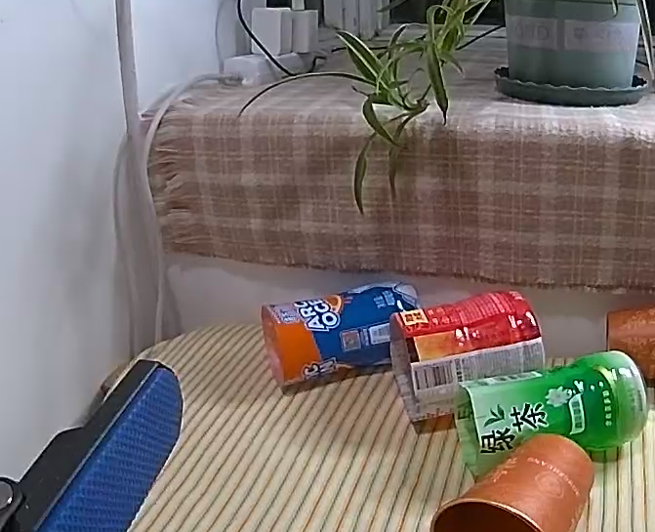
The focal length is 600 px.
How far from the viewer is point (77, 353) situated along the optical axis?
0.493m

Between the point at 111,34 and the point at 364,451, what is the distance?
15.89 inches

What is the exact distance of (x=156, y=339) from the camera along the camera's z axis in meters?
0.577

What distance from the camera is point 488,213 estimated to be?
458mm

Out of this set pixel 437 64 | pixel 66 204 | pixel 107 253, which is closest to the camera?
pixel 437 64

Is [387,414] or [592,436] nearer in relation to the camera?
[592,436]

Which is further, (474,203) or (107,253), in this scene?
(107,253)

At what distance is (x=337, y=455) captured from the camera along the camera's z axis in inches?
15.90

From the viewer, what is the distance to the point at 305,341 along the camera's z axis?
0.451 metres

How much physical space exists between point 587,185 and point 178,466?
1.199ft

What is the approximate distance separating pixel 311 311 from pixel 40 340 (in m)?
0.224

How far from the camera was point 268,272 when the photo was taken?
0.546 metres

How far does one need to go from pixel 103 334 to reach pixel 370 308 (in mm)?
249

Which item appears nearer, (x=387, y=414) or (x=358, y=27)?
(x=387, y=414)

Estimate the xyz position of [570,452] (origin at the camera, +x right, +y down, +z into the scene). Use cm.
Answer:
(13.3, 10.8, 30.8)

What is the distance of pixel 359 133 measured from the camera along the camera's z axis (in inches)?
18.23

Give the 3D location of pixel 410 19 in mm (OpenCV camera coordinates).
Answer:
(164, -514, 1170)

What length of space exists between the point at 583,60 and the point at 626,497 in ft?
1.196

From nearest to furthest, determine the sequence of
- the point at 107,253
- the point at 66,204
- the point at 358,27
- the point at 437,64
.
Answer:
the point at 437,64 < the point at 66,204 < the point at 107,253 < the point at 358,27

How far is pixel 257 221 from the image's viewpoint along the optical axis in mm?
525

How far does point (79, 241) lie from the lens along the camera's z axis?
19.19 inches

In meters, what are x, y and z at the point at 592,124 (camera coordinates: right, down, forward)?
(0.200, -0.106, 0.416)

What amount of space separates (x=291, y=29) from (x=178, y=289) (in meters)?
0.324
